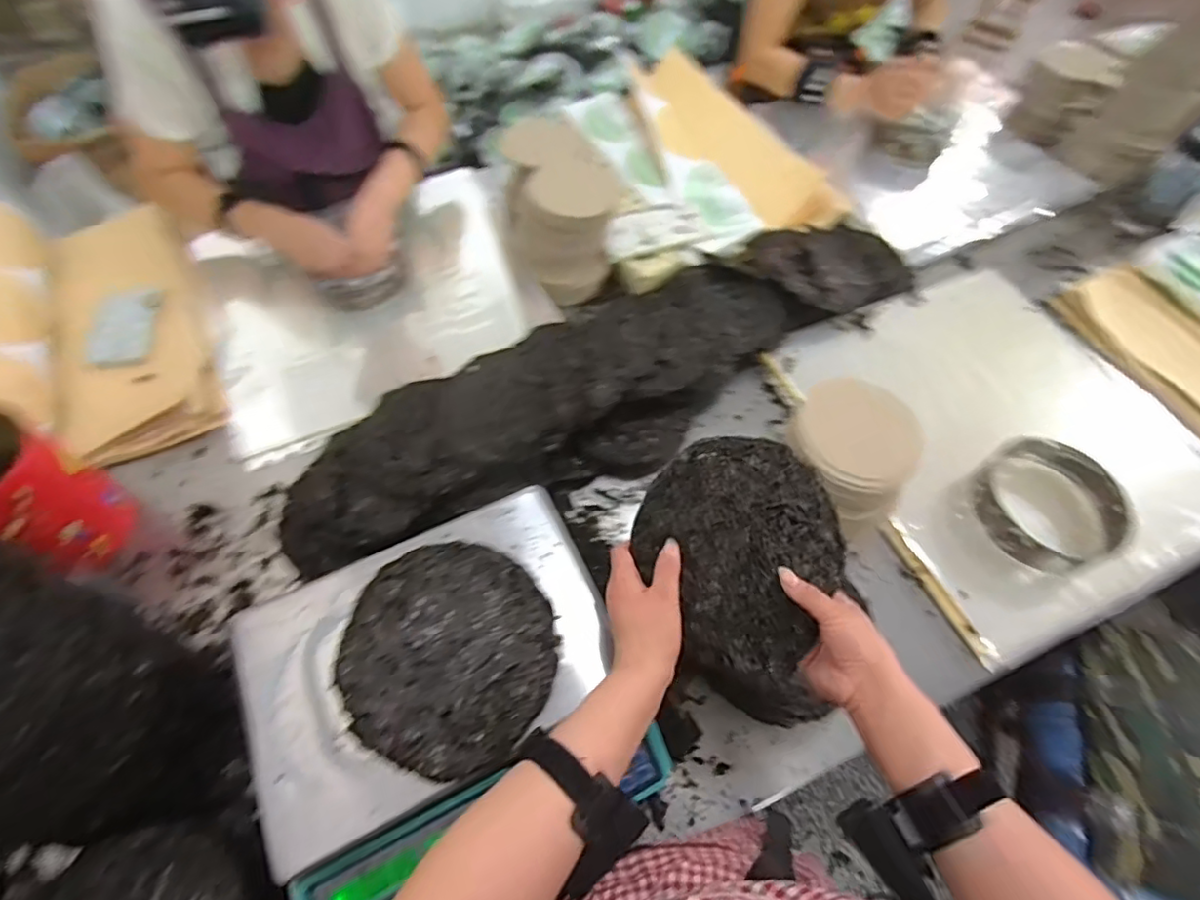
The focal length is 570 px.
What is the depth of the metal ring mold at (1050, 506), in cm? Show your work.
Endpoints: (971, 505), (1129, 506)
Real size: about 21.3 cm
Size in pixels = sqrt((1129 - 971)^2 + (506 - 505)^2) = 158 px
Depth = focal length * real size / size in pixels = 570 * 21.3 / 158 = 76.8 cm
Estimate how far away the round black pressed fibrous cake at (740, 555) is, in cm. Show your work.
Endpoints: (763, 438), (763, 723)
Real size: about 24.8 cm
Size in pixels = 723 - 438 = 285 px
Depth = focal length * real size / size in pixels = 570 * 24.8 / 285 = 49.6 cm
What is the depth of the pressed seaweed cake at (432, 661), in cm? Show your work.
Endpoints: (447, 542), (446, 783)
Real size: about 22.2 cm
Size in pixels = sqrt((447 - 446)^2 + (783 - 542)^2) = 241 px
Depth = focal length * real size / size in pixels = 570 * 22.2 / 241 = 52.5 cm
